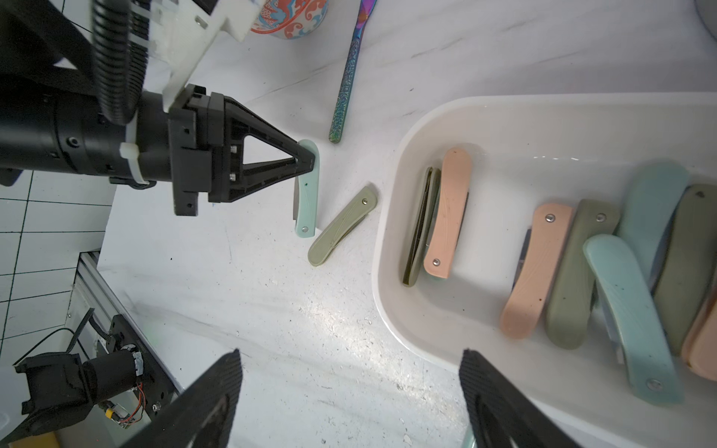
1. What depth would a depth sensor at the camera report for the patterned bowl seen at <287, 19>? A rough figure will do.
Roughly 10 inches.
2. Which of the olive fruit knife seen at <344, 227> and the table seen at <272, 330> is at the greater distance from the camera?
The table.
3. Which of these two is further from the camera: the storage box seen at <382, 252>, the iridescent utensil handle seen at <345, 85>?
The iridescent utensil handle.
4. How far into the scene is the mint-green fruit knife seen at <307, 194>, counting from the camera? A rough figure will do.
Roughly 10 inches.
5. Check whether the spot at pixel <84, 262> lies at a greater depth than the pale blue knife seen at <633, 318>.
Yes.
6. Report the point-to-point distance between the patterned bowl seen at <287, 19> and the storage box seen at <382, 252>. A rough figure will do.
Roughly 9 inches.
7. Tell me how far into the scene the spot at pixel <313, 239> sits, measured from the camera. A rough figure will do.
Roughly 11 inches.
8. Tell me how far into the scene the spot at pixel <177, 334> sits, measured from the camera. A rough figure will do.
Roughly 15 inches.
